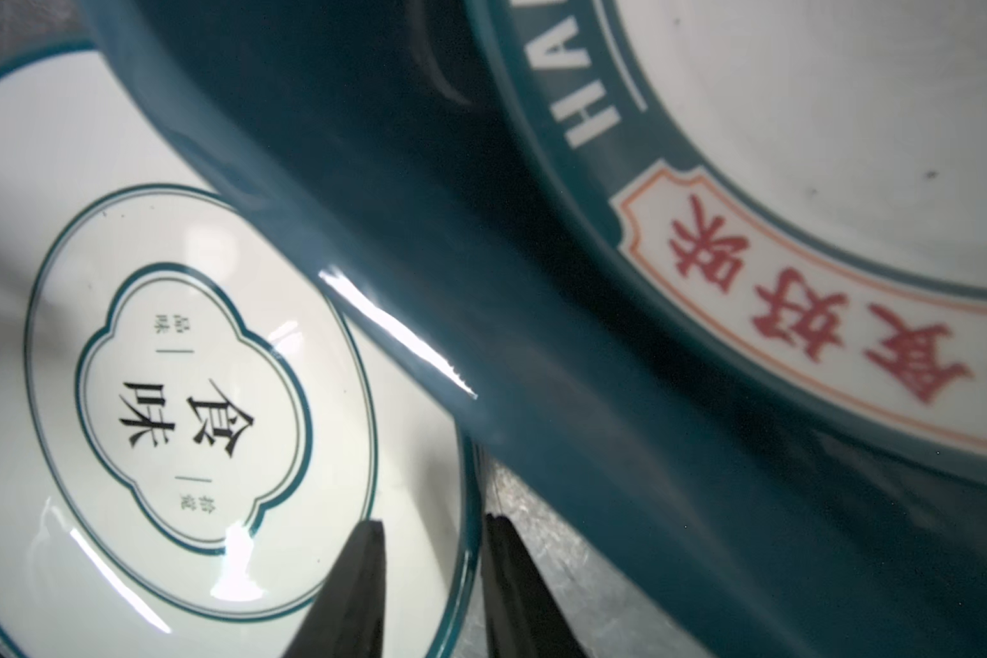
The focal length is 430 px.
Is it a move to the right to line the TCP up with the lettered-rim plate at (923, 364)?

Yes

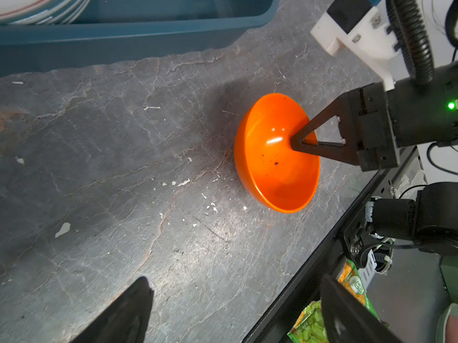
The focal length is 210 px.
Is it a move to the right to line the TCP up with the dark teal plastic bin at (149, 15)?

No

